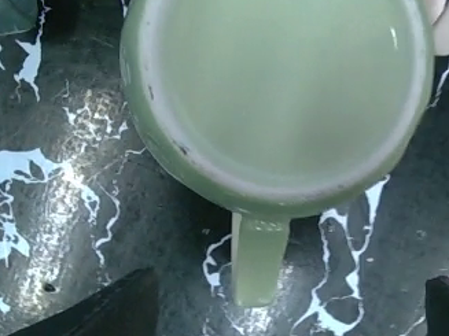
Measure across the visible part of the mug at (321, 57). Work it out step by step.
Physical size ≈ 7.8 cm
Endpoints: (152, 154), (420, 1)
Apparent size = √((420 - 152)² + (154 - 1)²) = 309 px
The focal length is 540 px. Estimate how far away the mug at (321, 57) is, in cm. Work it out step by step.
Depth = focal length × physical size / apparent size = 540 × 7.8 / 309 = 13.6 cm
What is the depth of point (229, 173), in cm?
13.3
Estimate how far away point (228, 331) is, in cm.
23.2
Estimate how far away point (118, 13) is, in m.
0.20
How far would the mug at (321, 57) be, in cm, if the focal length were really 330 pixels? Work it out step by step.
Depth = focal length × physical size / apparent size = 330 × 7.8 / 309 = 8.3 cm
